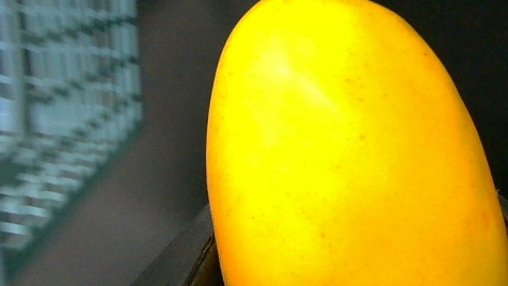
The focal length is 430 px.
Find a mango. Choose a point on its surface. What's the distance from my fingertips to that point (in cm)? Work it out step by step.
Where the fingertips would meet: pixel (349, 197), depth ≈ 10.0 cm
Mango: pixel (359, 162), depth ≈ 6.4 cm
Forward = object depth − fingertip depth = 6.4 − 10.0 = -3.6 cm
Right of the fingertips ≈ -0.1 cm
Down from the fingertips ≈ -1.3 cm
Total distance = √(forward² + right² + down²) = √((-3.6)² + (-0.1)² + (-1.3)²) = 3.8 cm
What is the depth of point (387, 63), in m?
0.072
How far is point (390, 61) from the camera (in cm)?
7.2
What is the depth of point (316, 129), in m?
0.065
